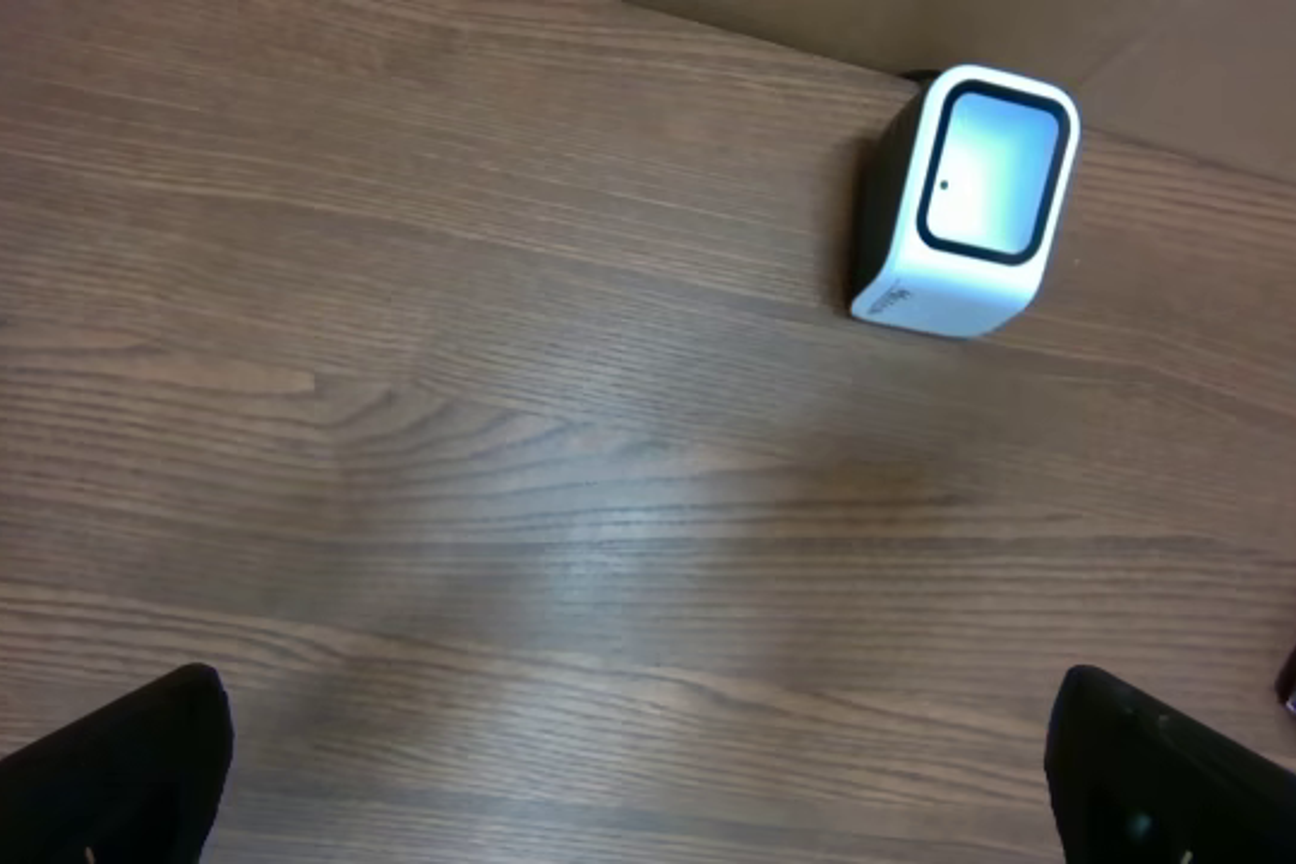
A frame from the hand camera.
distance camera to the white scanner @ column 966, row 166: 39.6 centimeters.
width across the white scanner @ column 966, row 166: 10.9 centimeters.
